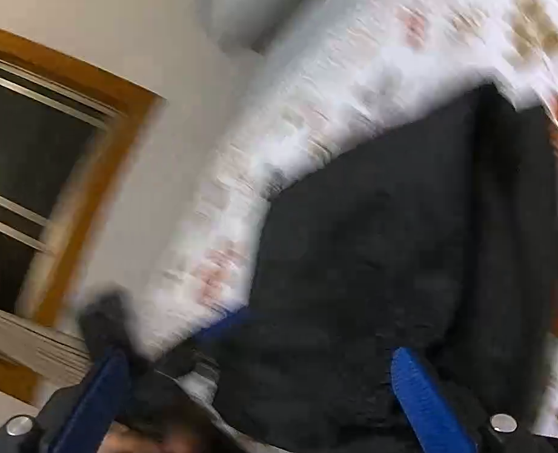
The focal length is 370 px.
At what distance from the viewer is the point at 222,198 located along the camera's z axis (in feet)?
3.207

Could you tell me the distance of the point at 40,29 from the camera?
1564 mm

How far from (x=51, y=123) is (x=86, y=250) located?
74.0 cm

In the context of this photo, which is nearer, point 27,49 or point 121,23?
point 27,49

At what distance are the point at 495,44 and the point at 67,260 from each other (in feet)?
5.798

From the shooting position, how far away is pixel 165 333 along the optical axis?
877 millimetres

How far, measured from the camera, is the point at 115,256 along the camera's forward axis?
64.19 inches

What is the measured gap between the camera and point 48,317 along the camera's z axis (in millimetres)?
1447

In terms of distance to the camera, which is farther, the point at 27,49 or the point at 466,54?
the point at 27,49

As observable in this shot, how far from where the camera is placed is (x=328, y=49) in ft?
2.565

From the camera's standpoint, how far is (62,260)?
1.523m

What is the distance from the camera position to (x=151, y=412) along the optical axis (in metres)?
0.261

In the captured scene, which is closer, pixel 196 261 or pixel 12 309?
pixel 196 261

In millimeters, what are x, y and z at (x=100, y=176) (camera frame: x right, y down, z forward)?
(-871, -254, 1663)

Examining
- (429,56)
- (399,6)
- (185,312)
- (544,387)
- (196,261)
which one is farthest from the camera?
(196,261)

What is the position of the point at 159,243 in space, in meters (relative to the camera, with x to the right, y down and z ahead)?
(-0.580, 0.081, 1.731)

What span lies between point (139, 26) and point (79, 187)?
102.4 centimetres

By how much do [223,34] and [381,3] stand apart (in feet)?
3.007

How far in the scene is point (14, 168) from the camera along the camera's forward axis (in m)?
1.550

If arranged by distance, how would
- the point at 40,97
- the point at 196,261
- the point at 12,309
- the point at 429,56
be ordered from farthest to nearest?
the point at 40,97, the point at 12,309, the point at 196,261, the point at 429,56

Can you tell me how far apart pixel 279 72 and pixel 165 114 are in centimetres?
95.5

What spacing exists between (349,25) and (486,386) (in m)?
0.778

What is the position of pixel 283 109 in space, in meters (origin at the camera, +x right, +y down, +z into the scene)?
(0.012, -0.286, 0.874)
